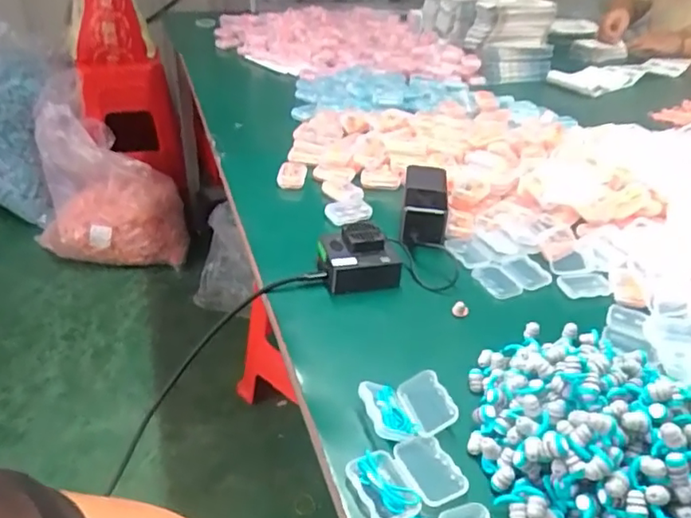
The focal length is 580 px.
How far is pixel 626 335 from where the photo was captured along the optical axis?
587 mm

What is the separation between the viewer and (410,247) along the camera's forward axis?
0.684 m

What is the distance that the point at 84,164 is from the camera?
1.947 meters

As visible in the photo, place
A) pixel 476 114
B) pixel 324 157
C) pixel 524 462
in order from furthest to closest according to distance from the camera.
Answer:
1. pixel 476 114
2. pixel 324 157
3. pixel 524 462

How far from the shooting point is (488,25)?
3.911ft

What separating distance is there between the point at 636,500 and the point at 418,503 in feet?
0.466

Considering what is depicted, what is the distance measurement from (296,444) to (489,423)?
3.096ft

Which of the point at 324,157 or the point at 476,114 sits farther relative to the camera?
the point at 476,114

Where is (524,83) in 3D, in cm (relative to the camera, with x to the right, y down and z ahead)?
(39.4, -38.8, 128.0)

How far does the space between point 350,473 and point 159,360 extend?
4.432ft

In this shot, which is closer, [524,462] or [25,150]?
[524,462]

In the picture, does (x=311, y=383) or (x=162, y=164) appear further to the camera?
(x=162, y=164)

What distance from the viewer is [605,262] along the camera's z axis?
0.666m

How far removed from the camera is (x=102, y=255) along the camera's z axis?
1929 mm

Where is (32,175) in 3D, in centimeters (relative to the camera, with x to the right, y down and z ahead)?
(-115.9, -30.8, 218.0)

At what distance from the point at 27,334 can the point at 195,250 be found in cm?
63.5

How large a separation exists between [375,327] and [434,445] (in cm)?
16.1

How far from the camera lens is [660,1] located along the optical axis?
4.733ft

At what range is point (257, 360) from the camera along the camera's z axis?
1391 mm

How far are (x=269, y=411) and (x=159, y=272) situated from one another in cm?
75.5

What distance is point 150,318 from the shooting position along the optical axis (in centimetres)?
178.1

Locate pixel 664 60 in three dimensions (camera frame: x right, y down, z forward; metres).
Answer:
(0.802, -0.500, 1.452)

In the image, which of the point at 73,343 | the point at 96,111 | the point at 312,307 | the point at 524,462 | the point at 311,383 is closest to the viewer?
the point at 524,462
